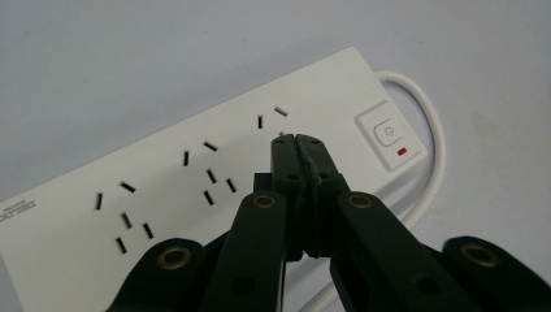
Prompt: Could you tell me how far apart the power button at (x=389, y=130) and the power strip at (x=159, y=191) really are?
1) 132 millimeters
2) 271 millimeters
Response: 1

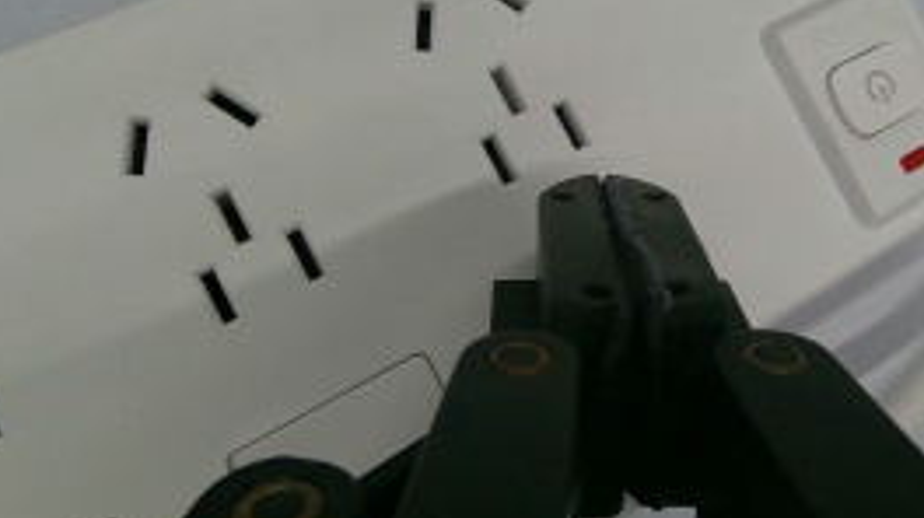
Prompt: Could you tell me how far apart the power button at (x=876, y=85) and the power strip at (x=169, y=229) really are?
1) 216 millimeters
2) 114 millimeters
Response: 2

